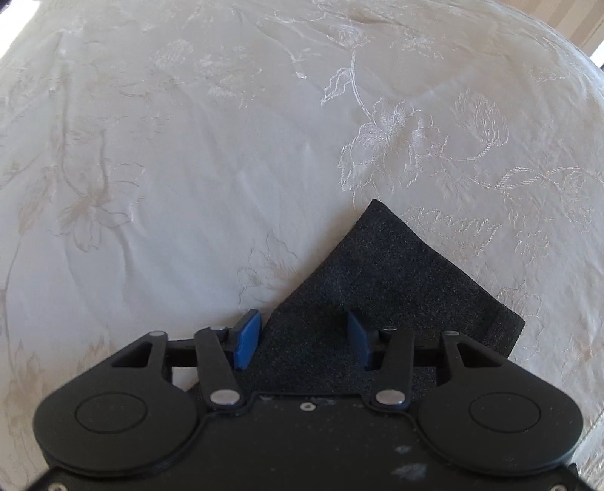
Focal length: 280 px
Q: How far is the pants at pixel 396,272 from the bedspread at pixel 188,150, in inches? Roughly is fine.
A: 6
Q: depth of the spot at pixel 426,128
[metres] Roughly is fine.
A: 0.20
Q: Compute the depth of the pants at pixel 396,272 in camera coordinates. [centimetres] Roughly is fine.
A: 16
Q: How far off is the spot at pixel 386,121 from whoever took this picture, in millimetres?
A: 195
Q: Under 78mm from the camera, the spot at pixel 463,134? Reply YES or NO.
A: NO
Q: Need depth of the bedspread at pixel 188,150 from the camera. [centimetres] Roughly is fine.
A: 17
